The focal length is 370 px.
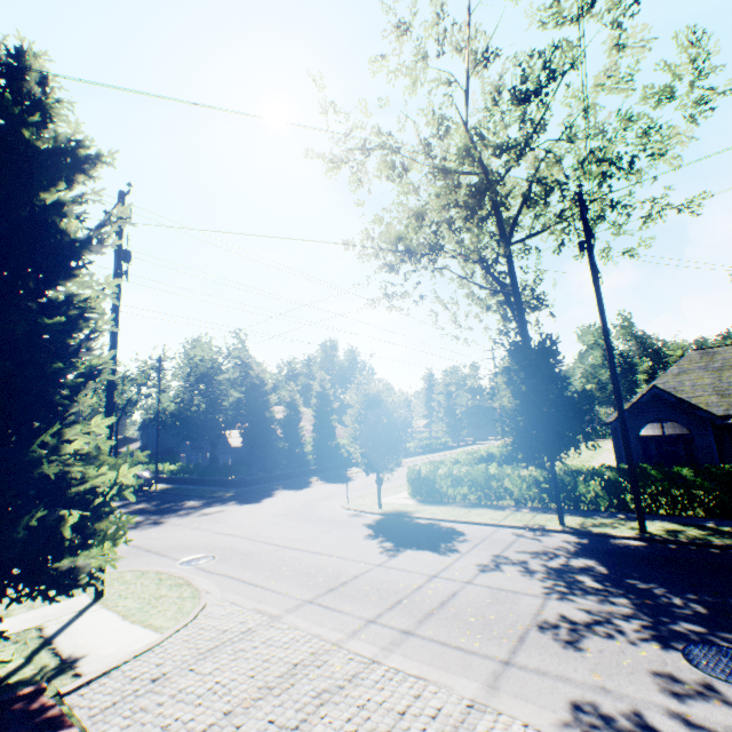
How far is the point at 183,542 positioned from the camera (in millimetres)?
14453

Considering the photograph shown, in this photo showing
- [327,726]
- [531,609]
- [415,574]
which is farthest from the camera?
[415,574]

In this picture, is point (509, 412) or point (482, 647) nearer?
point (482, 647)

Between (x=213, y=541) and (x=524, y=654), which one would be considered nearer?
(x=524, y=654)

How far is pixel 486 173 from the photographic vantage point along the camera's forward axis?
58.2 ft

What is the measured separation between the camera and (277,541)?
13.8m

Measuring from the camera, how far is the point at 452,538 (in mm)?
12758

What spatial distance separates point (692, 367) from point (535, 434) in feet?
59.9

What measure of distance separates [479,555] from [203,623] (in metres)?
7.51

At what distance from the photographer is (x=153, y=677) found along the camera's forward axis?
610cm

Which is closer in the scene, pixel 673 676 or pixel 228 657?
pixel 673 676

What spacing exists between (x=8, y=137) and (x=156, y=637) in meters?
10.3

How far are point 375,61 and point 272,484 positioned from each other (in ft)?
92.6

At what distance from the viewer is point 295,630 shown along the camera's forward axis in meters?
7.28

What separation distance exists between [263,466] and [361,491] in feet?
37.8

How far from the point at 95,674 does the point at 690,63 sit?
29257 mm

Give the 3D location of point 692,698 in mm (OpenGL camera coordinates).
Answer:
(4384, -4461, -4914)

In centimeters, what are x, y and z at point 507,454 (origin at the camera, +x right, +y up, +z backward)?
(1246, -782, -3228)

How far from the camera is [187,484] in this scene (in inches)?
1363

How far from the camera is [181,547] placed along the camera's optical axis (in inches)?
544

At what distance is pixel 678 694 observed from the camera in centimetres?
499

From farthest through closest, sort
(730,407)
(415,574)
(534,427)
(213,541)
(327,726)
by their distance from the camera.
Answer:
(730,407) → (213,541) → (534,427) → (415,574) → (327,726)

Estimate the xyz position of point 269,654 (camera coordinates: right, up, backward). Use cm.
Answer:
(-172, -514, -652)
